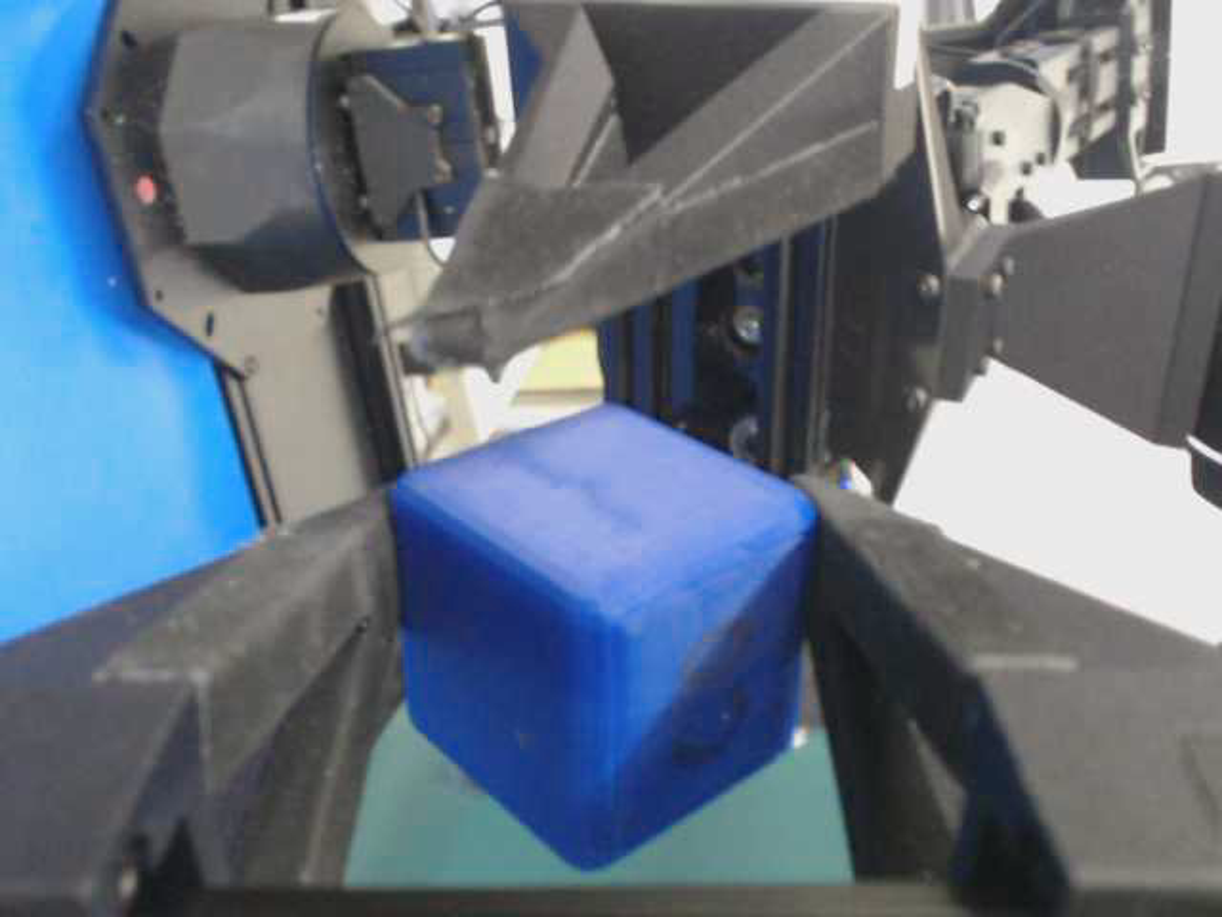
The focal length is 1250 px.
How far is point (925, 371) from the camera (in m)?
0.266
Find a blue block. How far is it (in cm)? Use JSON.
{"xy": [604, 572], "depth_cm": 13.3}
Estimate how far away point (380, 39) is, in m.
0.584
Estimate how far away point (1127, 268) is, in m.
0.279
